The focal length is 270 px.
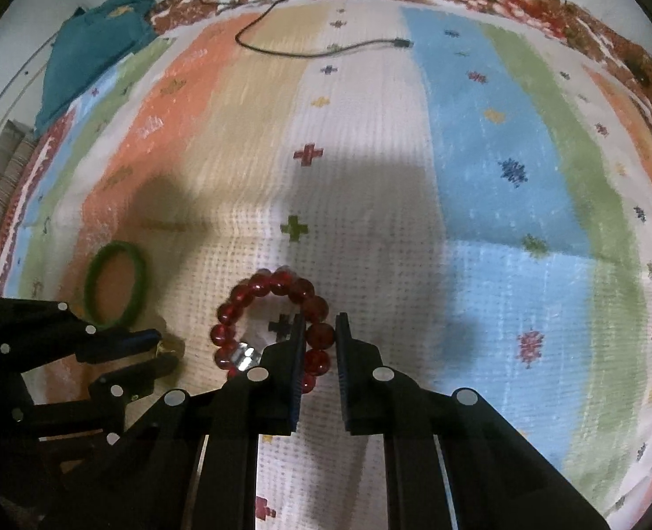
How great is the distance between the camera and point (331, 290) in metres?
0.140

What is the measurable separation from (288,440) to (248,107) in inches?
9.67

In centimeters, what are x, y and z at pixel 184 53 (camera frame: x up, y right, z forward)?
(30.8, -20.8, 26.4)

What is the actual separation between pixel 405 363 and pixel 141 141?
300mm

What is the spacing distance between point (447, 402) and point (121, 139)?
1.174 feet

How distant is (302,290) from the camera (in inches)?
5.27

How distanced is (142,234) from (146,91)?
24.5cm

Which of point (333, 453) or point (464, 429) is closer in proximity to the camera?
point (464, 429)

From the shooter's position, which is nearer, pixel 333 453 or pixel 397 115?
pixel 333 453

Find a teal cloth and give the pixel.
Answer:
(92,45)

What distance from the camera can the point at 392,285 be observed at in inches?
5.29

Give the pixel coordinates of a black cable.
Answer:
(316, 56)

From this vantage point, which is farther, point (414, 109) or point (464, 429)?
point (414, 109)

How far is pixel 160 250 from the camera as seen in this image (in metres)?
0.166

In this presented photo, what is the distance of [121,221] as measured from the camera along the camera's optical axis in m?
0.179

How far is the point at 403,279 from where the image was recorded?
13.4cm

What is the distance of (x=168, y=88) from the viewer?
0.236 meters

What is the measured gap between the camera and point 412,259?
0.135 meters

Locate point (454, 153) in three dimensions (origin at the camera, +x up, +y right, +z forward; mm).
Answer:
(74, 86, 156)
